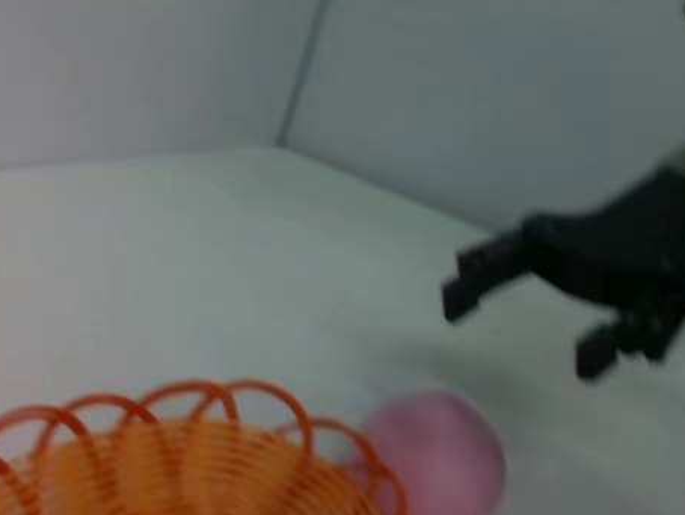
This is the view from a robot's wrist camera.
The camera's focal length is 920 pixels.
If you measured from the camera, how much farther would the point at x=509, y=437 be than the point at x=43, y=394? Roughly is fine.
0.08 metres
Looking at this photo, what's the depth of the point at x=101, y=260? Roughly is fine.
0.51 metres
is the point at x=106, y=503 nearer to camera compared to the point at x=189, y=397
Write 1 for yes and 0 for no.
1
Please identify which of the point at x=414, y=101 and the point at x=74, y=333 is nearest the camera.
the point at x=74, y=333
